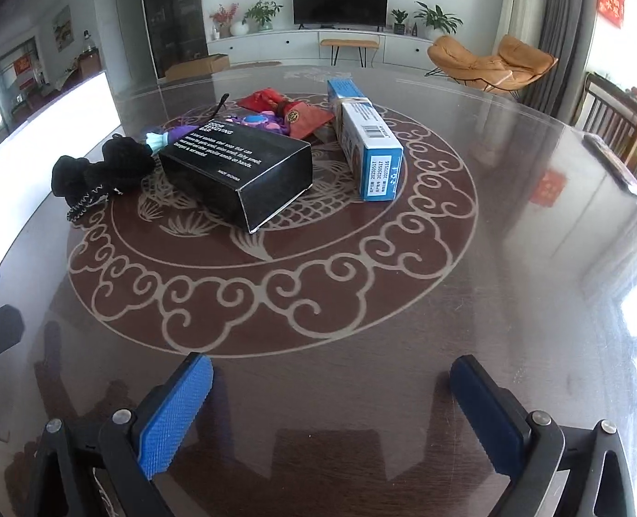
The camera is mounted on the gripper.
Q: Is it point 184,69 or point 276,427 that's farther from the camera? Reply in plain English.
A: The more distant is point 184,69.
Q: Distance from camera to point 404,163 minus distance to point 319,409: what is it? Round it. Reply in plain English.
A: 4 inches more distance.
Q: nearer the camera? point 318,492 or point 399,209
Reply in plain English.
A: It's point 318,492.
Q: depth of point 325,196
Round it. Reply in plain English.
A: Roughly 7 inches.
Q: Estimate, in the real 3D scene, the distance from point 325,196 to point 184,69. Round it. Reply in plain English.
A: About 121 inches, straight-line.
